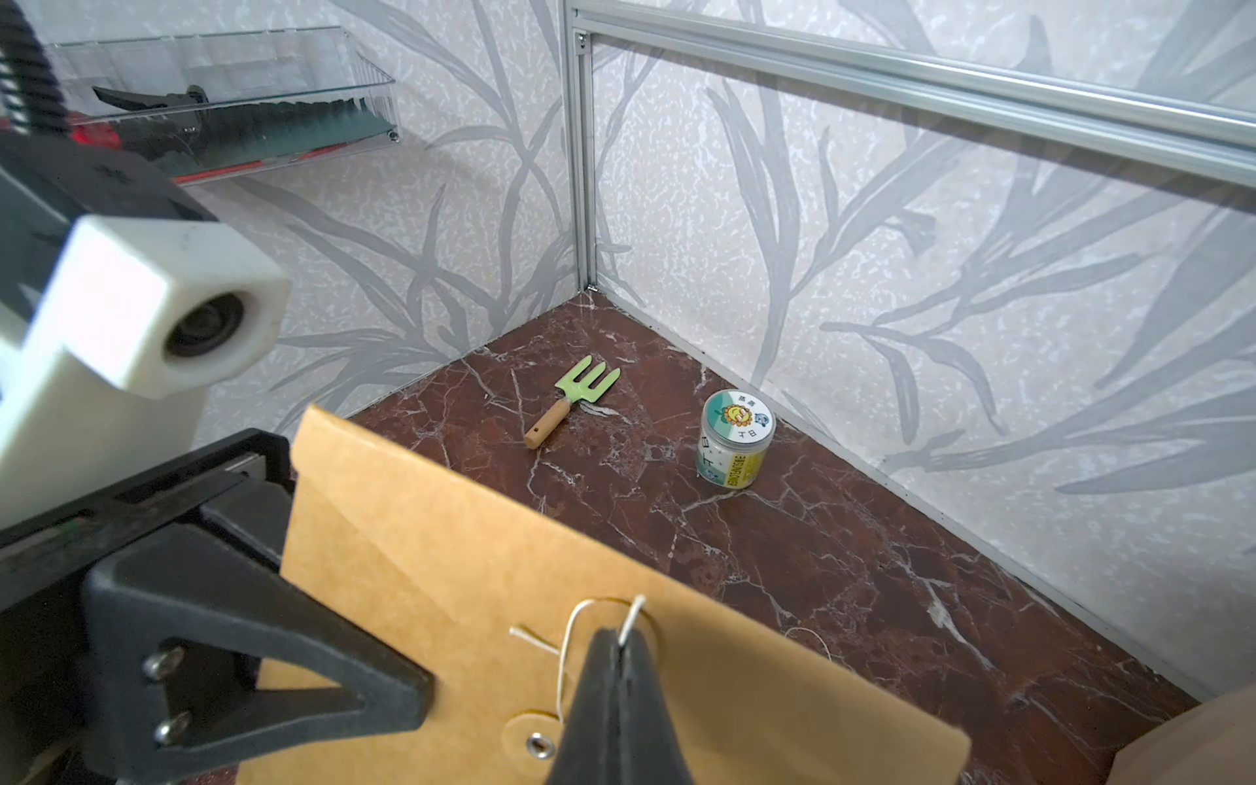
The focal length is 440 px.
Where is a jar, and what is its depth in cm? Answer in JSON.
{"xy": [739, 420], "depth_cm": 51.4}
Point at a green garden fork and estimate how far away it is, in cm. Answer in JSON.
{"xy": [577, 390], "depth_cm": 65.1}
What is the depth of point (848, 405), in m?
0.591
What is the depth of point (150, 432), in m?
0.122
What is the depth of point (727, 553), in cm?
49.9
